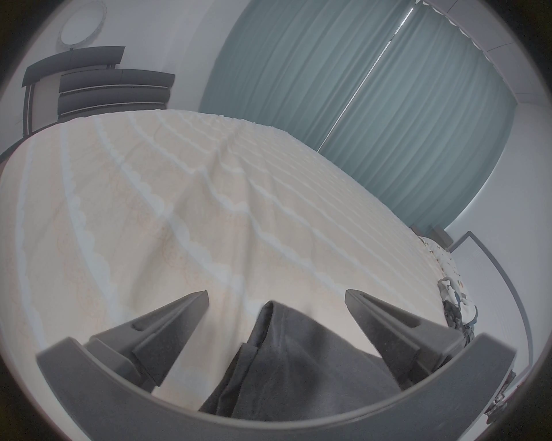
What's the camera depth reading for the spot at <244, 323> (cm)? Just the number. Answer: 9.7
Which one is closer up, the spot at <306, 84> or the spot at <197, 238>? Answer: spot at <197, 238>
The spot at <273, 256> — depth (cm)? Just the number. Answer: 15.9
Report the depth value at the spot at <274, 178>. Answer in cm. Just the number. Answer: 29.7
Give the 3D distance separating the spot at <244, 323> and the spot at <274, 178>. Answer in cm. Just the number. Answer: 25.8
